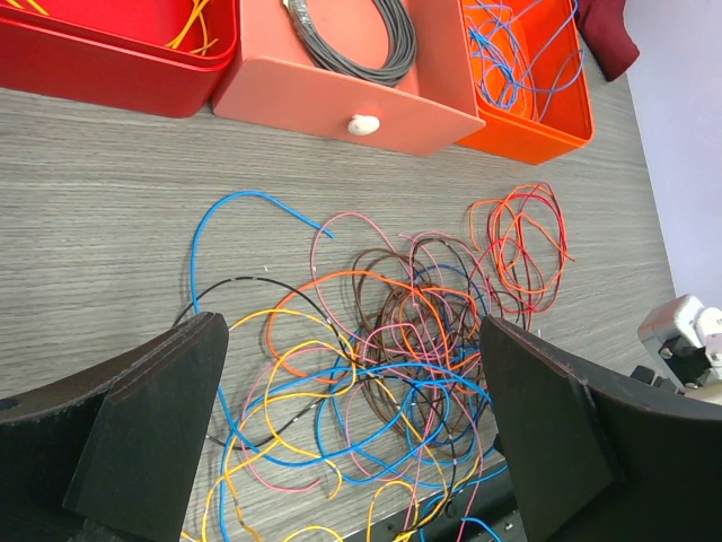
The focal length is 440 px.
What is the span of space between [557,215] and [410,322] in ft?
0.828

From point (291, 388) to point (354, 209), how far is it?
0.134 meters

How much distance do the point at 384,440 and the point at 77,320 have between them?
0.659ft

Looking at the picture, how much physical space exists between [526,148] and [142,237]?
1.142ft

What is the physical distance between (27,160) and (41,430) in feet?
0.677

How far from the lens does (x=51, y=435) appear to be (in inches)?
2.55

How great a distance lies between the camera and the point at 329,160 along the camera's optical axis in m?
0.319

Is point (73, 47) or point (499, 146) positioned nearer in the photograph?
point (73, 47)

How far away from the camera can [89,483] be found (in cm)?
7.4

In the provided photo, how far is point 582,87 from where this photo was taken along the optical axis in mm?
449

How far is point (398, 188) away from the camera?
35.3 centimetres

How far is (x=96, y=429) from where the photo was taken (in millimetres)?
76

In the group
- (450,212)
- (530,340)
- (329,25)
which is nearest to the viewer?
(530,340)

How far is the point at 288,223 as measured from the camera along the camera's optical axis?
0.290 m

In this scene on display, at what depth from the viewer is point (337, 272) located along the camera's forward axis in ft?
0.988

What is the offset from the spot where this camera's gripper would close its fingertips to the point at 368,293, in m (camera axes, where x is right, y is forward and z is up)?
(0.008, 0.168, 0.004)

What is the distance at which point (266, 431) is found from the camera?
0.847ft

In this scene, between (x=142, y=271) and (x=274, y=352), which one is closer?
(x=142, y=271)

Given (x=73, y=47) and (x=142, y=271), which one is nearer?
(x=73, y=47)

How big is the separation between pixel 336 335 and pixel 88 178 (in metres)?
0.168

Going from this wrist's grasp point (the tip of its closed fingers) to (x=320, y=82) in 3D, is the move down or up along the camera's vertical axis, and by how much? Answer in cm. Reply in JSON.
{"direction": "up", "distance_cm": 12.6}

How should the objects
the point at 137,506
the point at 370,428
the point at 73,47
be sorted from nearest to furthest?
the point at 137,506 → the point at 73,47 → the point at 370,428

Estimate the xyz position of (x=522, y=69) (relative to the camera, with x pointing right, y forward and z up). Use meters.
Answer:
(0.180, 0.491, 0.228)

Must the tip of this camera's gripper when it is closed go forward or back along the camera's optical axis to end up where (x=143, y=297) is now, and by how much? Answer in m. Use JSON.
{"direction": "forward", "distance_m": 0.084}

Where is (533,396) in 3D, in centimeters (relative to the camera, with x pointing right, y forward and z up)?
(4.1, 10.5, -2.9)

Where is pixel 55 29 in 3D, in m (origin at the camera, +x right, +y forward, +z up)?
(-0.127, 0.182, 0.101)

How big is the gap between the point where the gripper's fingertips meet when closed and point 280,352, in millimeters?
134
